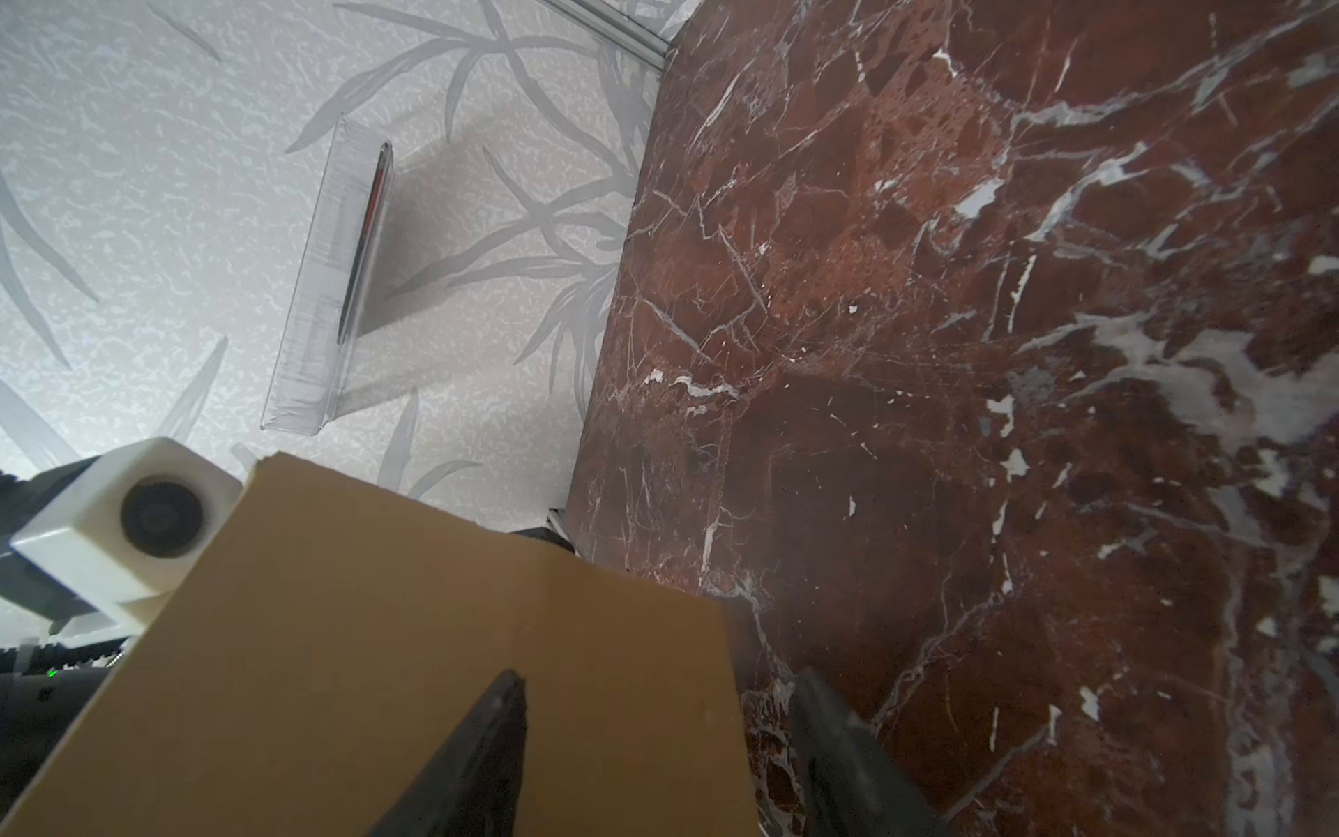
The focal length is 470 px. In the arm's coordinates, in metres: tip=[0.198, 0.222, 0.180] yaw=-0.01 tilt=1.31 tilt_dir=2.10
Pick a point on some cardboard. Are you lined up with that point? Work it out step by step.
Cardboard: at (351, 612)
Going straight down, the gripper lands at: (1084, 693)
Error right in the image ≈ -0.035 m
Error up in the image ≈ 0.015 m
Image right, in the arm's axes = (cos(yaw), sin(yaw)) = (cos(-0.01), sin(-0.01)) = (1.000, -0.010)
Image up, in the arm's axes = (-sin(yaw), cos(yaw)) = (0.010, 1.000)
Move = error right × image right + error up × image up = -0.035 × (1.000, -0.010) + 0.015 × (0.010, 1.000) = (-0.035, 0.015) m
Target = tip + move = (0.198, 0.222) + (-0.035, 0.015) = (0.163, 0.237) m
Length of the move = √((-0.035)² + 0.015²) = 0.038 m
Lined up (within 0.02 m)? 0.038 ≥ 0.02, so no
